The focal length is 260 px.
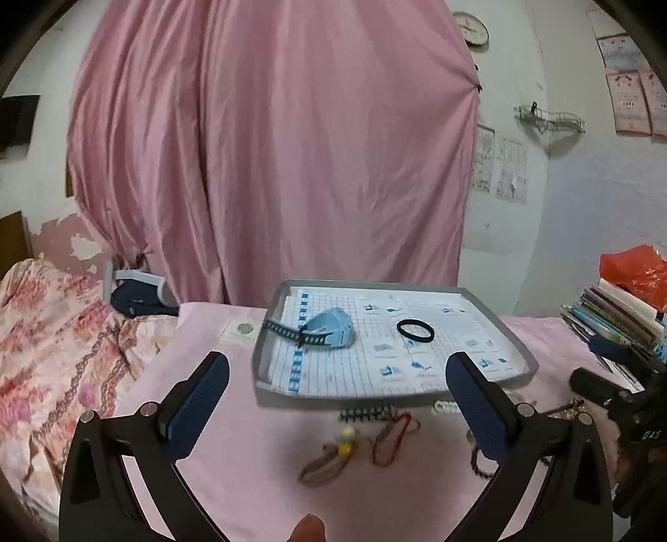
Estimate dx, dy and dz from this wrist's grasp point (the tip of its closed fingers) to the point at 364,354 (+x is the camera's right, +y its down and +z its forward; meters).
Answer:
(0.038, 0.058, 0.184)

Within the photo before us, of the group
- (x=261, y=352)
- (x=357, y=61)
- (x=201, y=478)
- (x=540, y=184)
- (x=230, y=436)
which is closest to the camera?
(x=201, y=478)

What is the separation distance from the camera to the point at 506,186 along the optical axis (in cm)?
84.8

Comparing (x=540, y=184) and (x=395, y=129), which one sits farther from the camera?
(x=540, y=184)

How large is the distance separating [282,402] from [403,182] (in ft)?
2.472

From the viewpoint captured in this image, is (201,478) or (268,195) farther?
(268,195)

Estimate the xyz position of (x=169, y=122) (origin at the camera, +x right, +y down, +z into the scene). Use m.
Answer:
(-0.509, -0.489, 0.554)

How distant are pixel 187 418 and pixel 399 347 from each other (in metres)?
0.301

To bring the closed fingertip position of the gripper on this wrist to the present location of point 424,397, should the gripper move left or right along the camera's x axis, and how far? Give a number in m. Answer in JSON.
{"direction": "right", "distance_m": 0.090}

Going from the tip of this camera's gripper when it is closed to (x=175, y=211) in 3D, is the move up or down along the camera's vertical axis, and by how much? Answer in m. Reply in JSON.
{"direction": "up", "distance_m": 0.247}

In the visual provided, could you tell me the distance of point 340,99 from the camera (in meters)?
0.670

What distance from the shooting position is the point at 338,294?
442mm

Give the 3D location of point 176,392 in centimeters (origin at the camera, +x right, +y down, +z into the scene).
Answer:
(-5.4, 3.8, 6.9)

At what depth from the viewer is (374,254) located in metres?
0.875

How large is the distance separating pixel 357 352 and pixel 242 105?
80.1 cm

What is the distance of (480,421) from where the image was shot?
0.224ft

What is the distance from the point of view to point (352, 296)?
441mm

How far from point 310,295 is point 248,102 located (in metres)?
0.695

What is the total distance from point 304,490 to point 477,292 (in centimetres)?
110.5

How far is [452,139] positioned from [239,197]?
74.0cm

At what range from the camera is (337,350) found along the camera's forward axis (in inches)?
12.61

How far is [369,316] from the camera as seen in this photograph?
1.300 ft

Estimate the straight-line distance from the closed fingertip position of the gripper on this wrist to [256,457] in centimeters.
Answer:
13.7

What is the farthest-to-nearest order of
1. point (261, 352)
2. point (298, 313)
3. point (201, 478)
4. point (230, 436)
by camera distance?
point (298, 313)
point (261, 352)
point (230, 436)
point (201, 478)

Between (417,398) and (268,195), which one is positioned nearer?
(417,398)

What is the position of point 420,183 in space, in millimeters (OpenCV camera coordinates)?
(282, -323, 770)

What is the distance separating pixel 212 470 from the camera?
0.150m
